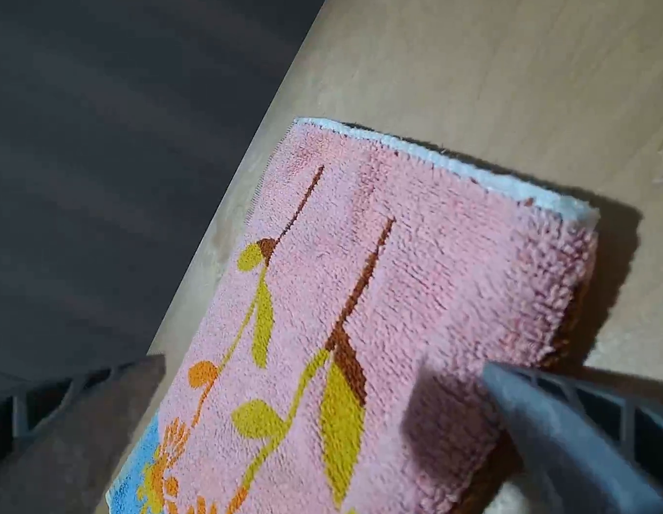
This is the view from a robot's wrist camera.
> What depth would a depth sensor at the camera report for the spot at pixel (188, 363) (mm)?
Around 362 millimeters.
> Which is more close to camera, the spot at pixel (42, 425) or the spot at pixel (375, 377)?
The spot at pixel (42, 425).
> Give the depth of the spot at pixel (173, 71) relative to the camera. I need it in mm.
Around 889 millimeters.
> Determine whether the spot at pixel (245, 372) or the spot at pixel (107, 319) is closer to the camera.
The spot at pixel (245, 372).
